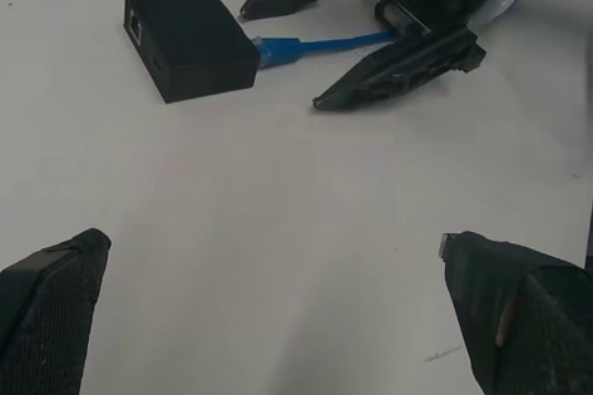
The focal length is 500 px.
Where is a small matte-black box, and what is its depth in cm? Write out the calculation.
Pixel: (197, 53)
Edge pixels: (137, 50), (243, 30)
Span in the image = √((243 - 137)² + (50 - 30)²) = 108 px
Physical span ≈ 4.9 cm
Depth = focal length × physical span / span in the image = 500 × 4.9 / 108 = 22.7 cm
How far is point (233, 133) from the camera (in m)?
0.212
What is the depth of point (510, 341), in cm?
7.4
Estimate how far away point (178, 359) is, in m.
0.149
